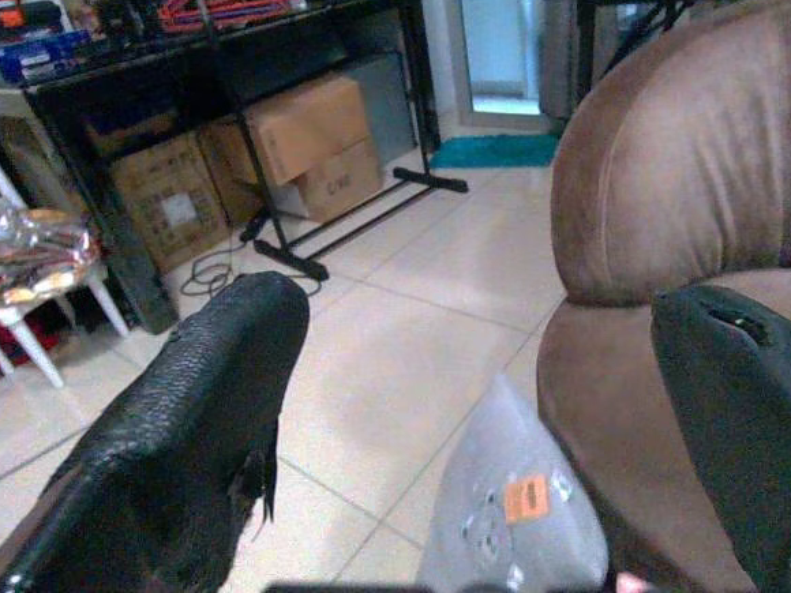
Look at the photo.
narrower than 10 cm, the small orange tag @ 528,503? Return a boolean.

True

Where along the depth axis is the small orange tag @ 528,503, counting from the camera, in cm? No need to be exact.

55 cm.

